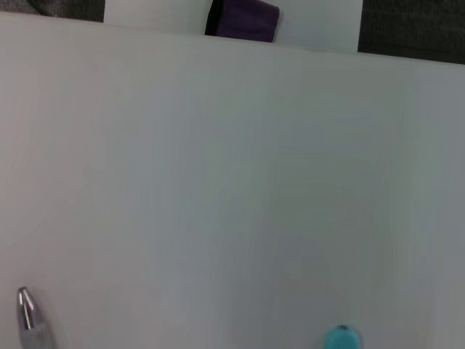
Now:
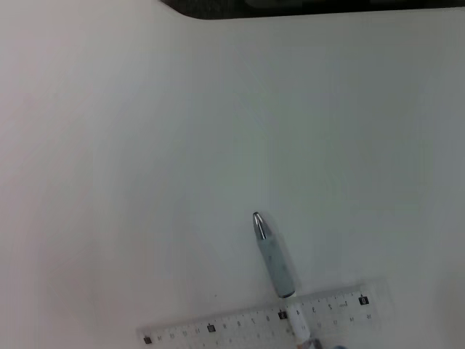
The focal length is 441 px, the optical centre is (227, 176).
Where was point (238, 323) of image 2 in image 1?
out of view
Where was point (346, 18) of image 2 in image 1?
[171, 37]
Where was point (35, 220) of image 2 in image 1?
out of view
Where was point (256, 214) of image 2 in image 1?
[23, 291]
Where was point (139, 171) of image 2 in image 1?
out of view
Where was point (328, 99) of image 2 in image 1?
[143, 135]
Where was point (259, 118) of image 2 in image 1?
[46, 150]
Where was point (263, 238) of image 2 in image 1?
[28, 328]
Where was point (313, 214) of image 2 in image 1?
[110, 294]
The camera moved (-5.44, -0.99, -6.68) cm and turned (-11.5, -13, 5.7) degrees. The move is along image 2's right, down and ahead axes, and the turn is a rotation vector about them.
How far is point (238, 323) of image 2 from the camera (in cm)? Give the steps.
In image 1: out of view, so can't triangulate
Depth by eye ≈ 29.3 cm
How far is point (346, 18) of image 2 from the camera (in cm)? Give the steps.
In image 1: (171, 37)
Lens distortion: small
Corrected for the turn = (171, 37) rotated by (11.5, 13, -5.7) degrees = (252, -65)
Shift in x = 252 − 346 = -94 px
Pixels from centre = 252 − 227 = 25 px
Depth = (focal length × move right − pixels from centre × move ahead) ÷ shift = (441 × (-5.44) − 25 × (-6.68)) ÷ (-94) = (-2399.04 − (-167)) ÷ (-94) = -2232.04 ÷ (-94) = 23.7 cm
